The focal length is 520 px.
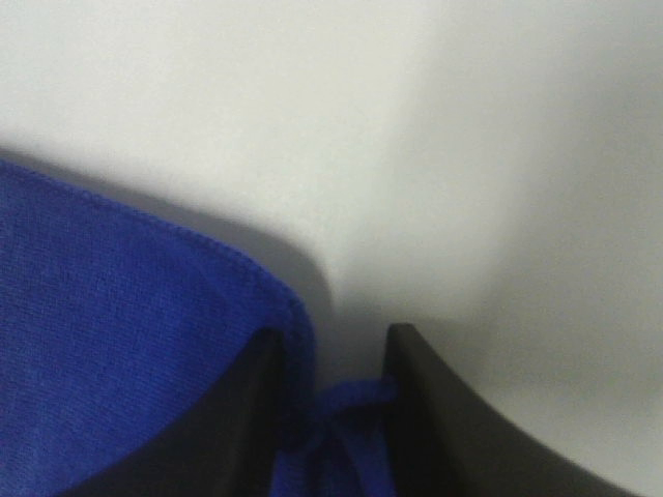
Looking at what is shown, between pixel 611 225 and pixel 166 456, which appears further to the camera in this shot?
pixel 611 225

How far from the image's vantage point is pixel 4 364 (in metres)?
0.118

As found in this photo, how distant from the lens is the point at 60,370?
0.117 metres

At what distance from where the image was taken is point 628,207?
0.110m

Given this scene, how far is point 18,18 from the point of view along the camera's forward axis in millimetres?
131

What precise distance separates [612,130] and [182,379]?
10.5 cm

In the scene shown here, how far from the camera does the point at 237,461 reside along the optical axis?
0.226ft

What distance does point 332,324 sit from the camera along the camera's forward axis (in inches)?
4.87

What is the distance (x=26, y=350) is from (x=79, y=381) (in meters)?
0.014

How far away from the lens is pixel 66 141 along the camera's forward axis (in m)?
0.132

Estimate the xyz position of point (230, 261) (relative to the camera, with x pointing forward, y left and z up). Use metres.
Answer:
(0.115, 0.022, -0.007)

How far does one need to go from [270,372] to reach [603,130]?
0.276 ft

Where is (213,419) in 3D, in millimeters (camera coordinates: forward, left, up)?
(79, 18, -29)

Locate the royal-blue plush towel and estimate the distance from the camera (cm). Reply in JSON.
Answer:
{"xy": [125, 342], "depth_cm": 11.5}

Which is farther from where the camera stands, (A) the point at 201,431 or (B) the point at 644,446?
(B) the point at 644,446

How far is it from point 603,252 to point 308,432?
0.073 m

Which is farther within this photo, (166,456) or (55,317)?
(55,317)

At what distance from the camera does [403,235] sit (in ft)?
0.388
